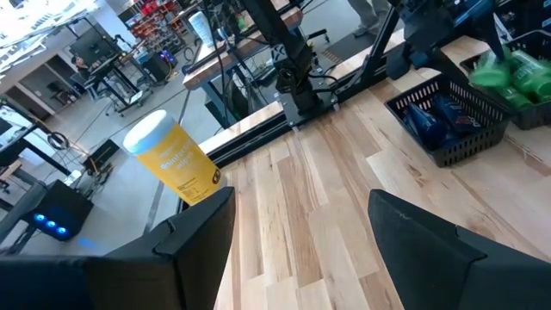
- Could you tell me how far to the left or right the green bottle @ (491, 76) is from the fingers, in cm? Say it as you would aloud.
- Right by twenty-nine centimetres.
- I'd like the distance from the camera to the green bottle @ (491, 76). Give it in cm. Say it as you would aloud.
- Thirty-eight centimetres.
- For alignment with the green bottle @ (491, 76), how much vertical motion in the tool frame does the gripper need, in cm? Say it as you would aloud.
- Up by three centimetres.
